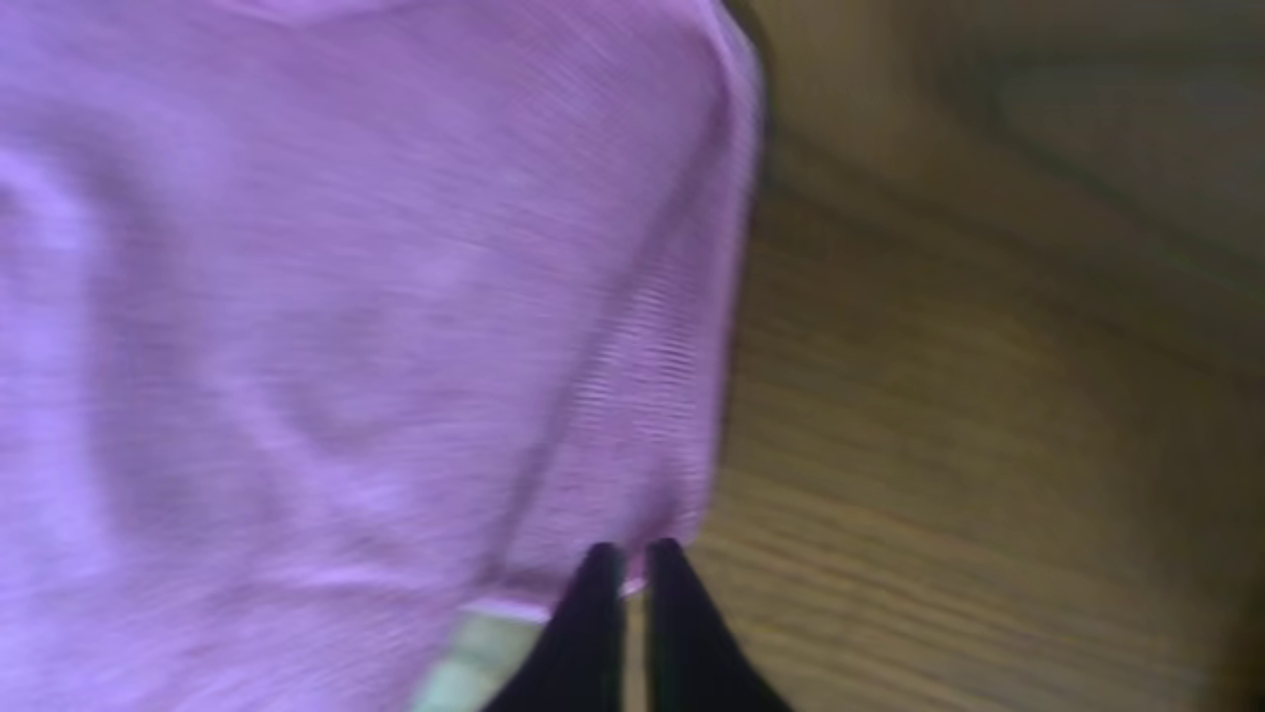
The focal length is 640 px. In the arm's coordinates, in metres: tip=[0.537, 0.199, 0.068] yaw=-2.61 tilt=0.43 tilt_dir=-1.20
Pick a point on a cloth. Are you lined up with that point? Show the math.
Cloth: pixel (370, 208)
Where the gripper would land: (607, 486)
Offset right in the image ~ -0.059 m
Offset up in the image ~ 0.071 m
Image right, in the arm's axes = (cos(yaw), sin(yaw)) = (cos(-2.61), sin(-2.61)) = (-0.862, -0.507)
Image up, in the arm's axes = (-sin(yaw), cos(yaw)) = (0.507, -0.862)
Move = offset right * image right + offset up * image up = -0.059 * (-0.862, -0.507) + 0.071 * (0.507, -0.862) = (0.087, -0.031) m
Target = tip + move = (0.537, 0.199) + (0.087, -0.031) = (0.624, 0.168) m
Length of the move = sqrt(0.087**2 + (-0.031)**2) = 0.092 m
Lined up (within 0.02 m)? 0.092 >= 0.02, so no
